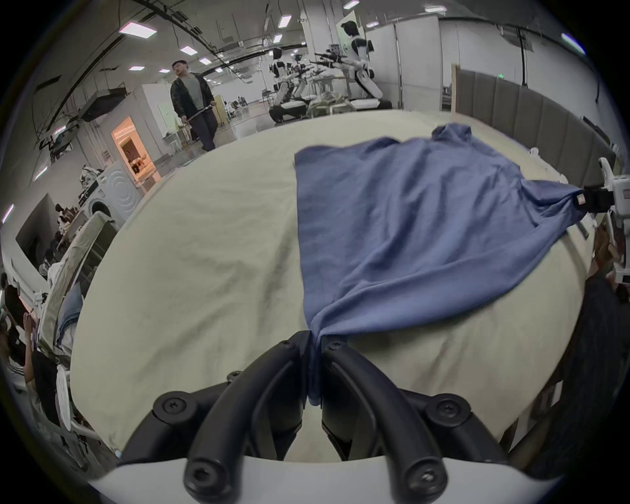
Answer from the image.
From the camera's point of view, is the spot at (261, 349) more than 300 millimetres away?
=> No.
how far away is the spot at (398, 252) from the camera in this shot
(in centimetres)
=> 19.9 centimetres.
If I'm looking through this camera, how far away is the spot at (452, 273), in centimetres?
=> 14.9 centimetres.
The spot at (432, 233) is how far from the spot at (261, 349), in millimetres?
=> 238 millimetres.
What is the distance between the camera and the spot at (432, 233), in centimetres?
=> 20.5 centimetres.
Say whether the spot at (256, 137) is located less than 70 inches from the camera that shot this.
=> Yes.
